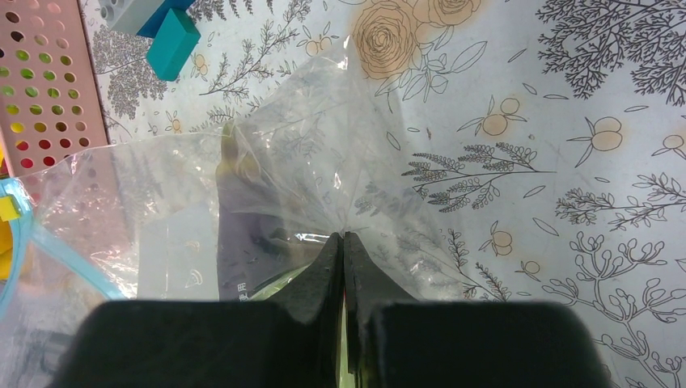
From the viewpoint of this photo, pixel [230, 69] is 254 millimeters away.
The 3D distance between pixel [230, 69] and pixel [607, 119] comes to 231 millimeters.
In this image, the depth of pixel [294, 96] is roughly 230 millimeters.
The distance between the lens and pixel [607, 119] is 153 millimeters.
Pixel [99, 32] lies at roughly 324 millimeters from the camera.
Along the camera's viewing axis, pixel [52, 34] is 310 millimeters out.
